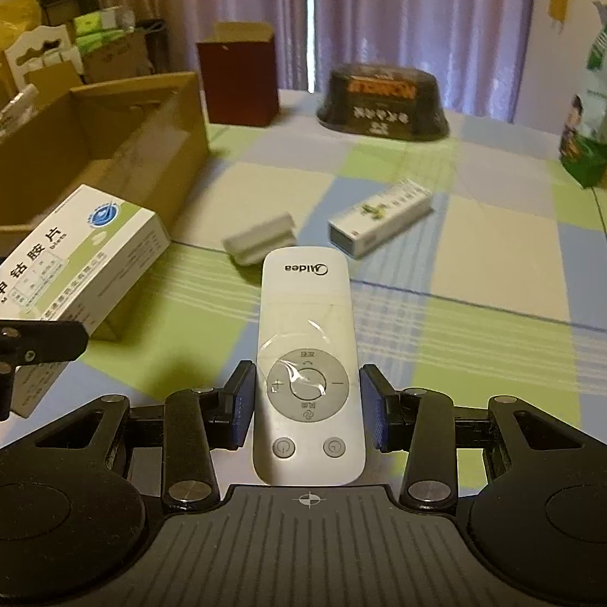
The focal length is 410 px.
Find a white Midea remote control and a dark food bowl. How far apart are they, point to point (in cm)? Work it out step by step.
White Midea remote control: at (308, 433), depth: about 12.5 cm
Dark food bowl: at (372, 100), depth: about 56.4 cm
Gap across the image: about 32.4 cm
Depth gap = 56.4 - 12.5 = 43.9 cm
Straight-line distance = sqrt(gap across the image^2 + depth gap^2) = sqrt(32.4^2 + 43.9^2) = 54.6 cm
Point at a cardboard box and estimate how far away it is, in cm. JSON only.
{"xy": [238, 58], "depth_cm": 54.4}
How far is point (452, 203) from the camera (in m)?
0.47
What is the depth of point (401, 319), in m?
0.35
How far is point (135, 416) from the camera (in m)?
0.09
